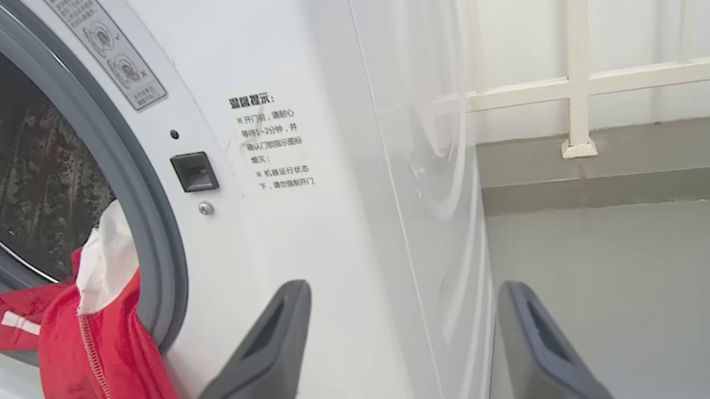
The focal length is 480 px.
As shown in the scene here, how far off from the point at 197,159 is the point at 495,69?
2.386ft

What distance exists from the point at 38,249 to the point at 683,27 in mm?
978

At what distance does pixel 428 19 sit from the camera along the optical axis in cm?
36.5

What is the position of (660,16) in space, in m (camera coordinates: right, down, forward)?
(0.519, -0.311, 0.773)

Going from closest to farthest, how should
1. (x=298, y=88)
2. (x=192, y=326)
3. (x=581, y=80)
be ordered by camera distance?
(x=298, y=88) < (x=192, y=326) < (x=581, y=80)

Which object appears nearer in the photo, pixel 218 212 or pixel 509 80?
pixel 218 212

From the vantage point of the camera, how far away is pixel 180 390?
0.354 m

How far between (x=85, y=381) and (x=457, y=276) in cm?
30.2

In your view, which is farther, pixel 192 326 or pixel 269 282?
pixel 192 326

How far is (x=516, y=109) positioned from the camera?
91.2 cm

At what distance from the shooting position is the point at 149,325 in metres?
0.321

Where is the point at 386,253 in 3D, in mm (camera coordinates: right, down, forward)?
(17, 28, 240)

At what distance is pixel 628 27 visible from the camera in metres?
0.793

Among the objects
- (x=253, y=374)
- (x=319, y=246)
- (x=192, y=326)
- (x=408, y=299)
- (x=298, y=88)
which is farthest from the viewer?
(x=192, y=326)

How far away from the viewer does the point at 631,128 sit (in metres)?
0.922

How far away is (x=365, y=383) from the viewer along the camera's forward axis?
0.265 meters

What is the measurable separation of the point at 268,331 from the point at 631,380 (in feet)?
2.016

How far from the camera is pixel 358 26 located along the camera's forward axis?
22.4 cm

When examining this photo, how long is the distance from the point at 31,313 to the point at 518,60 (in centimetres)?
78.6

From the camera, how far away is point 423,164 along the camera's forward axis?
326mm

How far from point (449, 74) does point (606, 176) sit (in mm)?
526

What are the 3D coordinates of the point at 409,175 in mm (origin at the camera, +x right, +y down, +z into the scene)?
(34, -14, 290)
